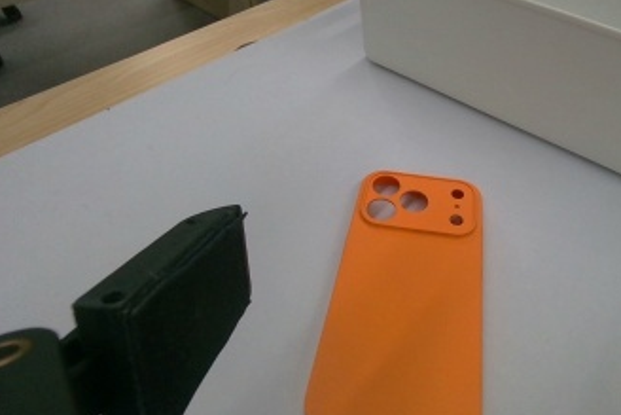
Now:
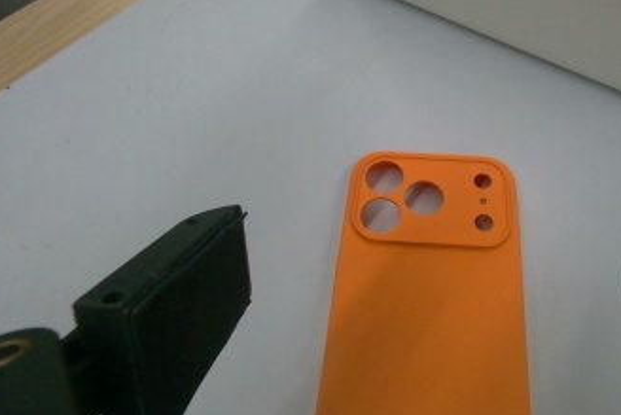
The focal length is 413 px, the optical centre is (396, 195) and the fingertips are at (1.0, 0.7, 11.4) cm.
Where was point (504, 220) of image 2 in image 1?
[471, 219]
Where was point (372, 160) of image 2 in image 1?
[377, 174]
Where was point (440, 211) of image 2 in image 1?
[425, 210]
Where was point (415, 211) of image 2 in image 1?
[407, 209]
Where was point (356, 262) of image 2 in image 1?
[361, 239]
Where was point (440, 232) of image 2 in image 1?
[424, 222]
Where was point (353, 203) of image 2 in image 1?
[361, 200]
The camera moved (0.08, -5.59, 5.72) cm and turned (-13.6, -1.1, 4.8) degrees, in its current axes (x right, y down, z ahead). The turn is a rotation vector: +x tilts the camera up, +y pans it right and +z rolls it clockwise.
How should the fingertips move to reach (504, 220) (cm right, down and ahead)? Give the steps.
Same point in image 1: (471, 219)
Lens distortion: small
Without the rotation = (471, 219) rotated by (13.6, 1.1, -4.8) degrees = (478, 113)
Parallax in y = 113 - 220 = -107 px
Pixels from centre = 113 - 195 = -82 px
Depth = (focal length * move down - pixels from centre * move ahead) / parallax = (413 * (-5.59) - (-82) * 5.72) / (-107) = (-2308.67 - (-469.04)) / (-107) = -1839.63 / (-107) = 17.2 cm
Right of the camera = (x - centre x) * depth / focal length = (504 - 396) * 17.2 / 413 = 4.5 cm
Down from the camera = (y - centre y) * depth / focal length = (220 - 195) * 17.2 / 413 = 1.0 cm
Offset = (right, down, depth) - fingertips = (4.5, 1.0, 17.2) - (1.0, 0.7, 11.4) = (3.5, 0.3, 5.8) cm
Would the fingertips close on that exact spot? no
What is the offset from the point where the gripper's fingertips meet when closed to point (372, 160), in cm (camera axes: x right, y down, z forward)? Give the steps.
Same point in image 1: (377, 174)
Lens distortion: small
Without the rotation = (377, 174) rotated by (13.6, 1.1, -4.8) degrees = (378, 74)
Parallax in y = 74 - 160 = -86 px
Pixels from centre = 74 - 195 = -121 px
Depth = (focal length * move down - pixels from centre * move ahead) / parallax = (413 * (-5.59) - (-121) * 5.72) / (-86) = (-2308.67 - (-692.12)) / (-86) = -1616.55 / (-86) = 18.8 cm
Right of the camera = (x - centre x) * depth / focal length = (372 - 396) * 18.8 / 413 = -1.1 cm
Down from the camera = (y - centre y) * depth / focal length = (160 - 195) * 18.8 / 413 = -1.6 cm
Offset = (right, down, depth) - fingertips = (-1.1, -1.6, 18.8) - (1.0, 0.7, 11.4) = (-2.1, -2.3, 7.4) cm
Would the fingertips close on that exact spot? no
